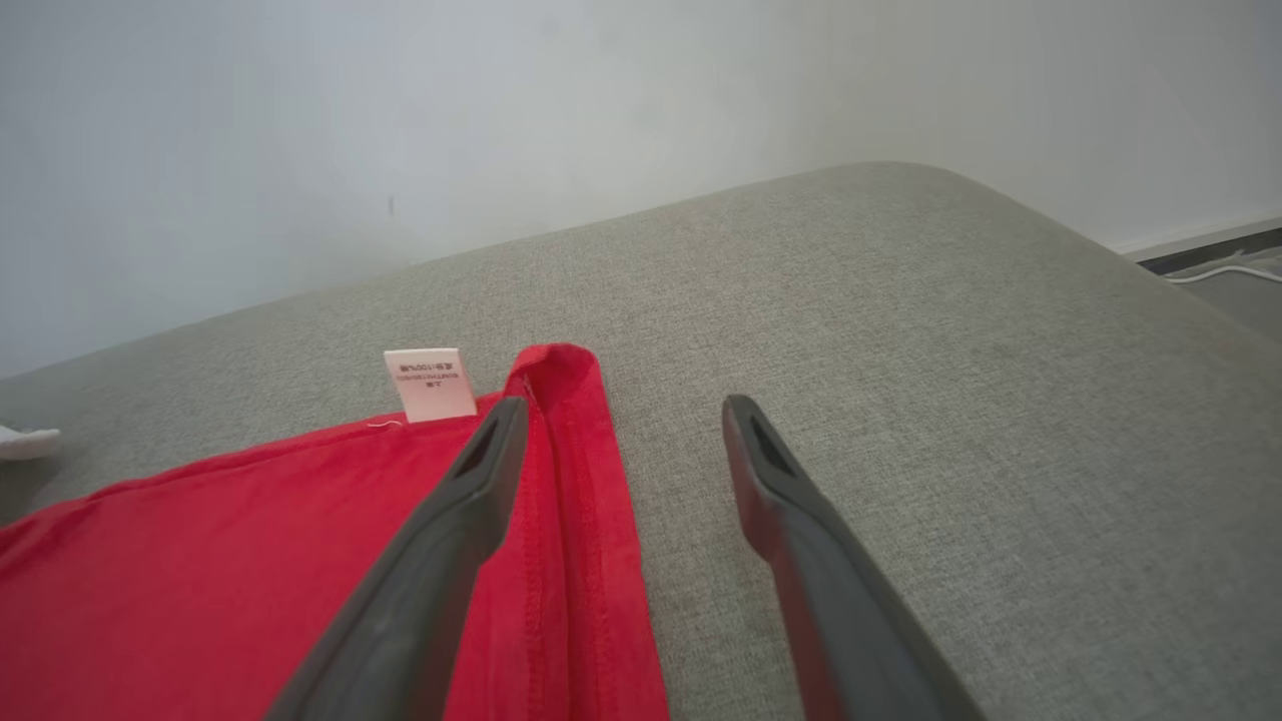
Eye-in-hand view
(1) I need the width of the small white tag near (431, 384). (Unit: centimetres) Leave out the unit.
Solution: 2.6
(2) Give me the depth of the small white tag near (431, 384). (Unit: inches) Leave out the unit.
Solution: 6.8
